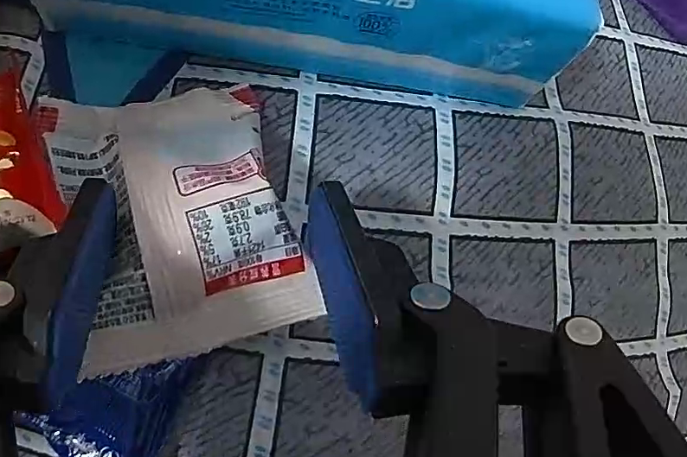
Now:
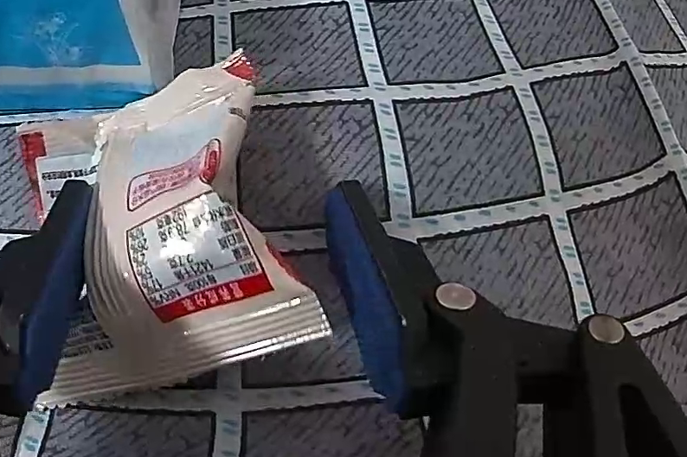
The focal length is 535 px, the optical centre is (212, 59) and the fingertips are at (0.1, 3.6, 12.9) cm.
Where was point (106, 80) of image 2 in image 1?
[507, 85]
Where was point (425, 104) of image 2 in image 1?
[669, 140]
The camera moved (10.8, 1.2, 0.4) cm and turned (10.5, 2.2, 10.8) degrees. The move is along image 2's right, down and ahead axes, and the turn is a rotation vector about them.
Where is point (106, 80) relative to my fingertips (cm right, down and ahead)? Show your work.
In image 1: (507, 85)
Lens distortion: too large to triangulate
Depth by eye ≈ 13.4 cm
Right of the camera = (x − centre x) × depth ÷ focal length = (106 − 212) × 13.4 ÷ 535 = -2.7 cm
Down from the camera = (y − centre y) × depth ÷ focal length = (80 − 59) × 13.4 ÷ 535 = 0.5 cm
Offset = (right, down, depth) − fingertips = (-2.7, 0.5, 13.4) − (0.1, 3.6, 12.9) = (-2.8, -3.1, 0.5) cm
If I closed now, would that point be between the fingertips? no
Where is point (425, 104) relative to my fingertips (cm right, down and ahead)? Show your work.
In image 1: (669, 140)
Lens distortion: too large to triangulate
Depth by eye ≈ 13.6 cm
Right of the camera ≈ 5.8 cm
Down from the camera ≈ 1.2 cm
Offset = (right, down, depth) − fingertips = (5.8, 1.2, 13.6) − (0.1, 3.6, 12.9) = (5.7, -2.4, 0.7) cm
If I closed now, would that point be between the fingertips? no
